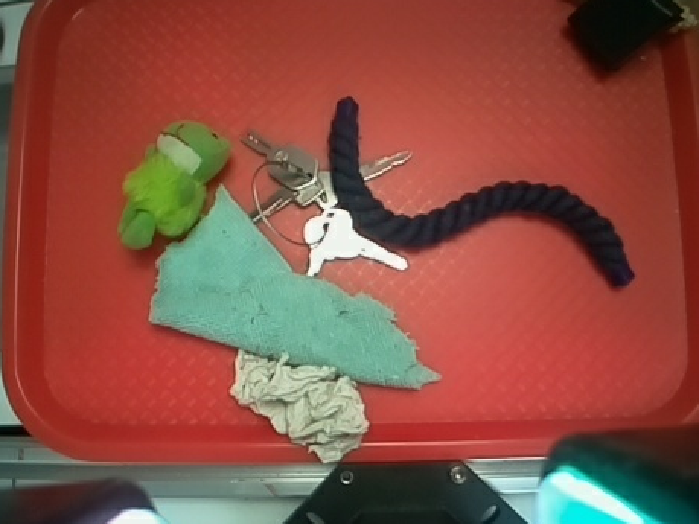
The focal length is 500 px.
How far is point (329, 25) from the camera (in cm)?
29.2
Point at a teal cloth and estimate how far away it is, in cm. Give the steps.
Location: (277, 305)
Edge pixels: (172, 244), (363, 383)
Apparent size = √((363 - 172)² + (383 - 244)²) = 236 px
Actual size ≈ 12.9 cm
Depth = focal length × actual size / apparent size = 500 × 12.9 / 236 = 27.3 cm
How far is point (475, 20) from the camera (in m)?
0.30
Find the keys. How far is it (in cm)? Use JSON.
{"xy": [323, 217], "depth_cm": 27.9}
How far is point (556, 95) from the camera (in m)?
0.29
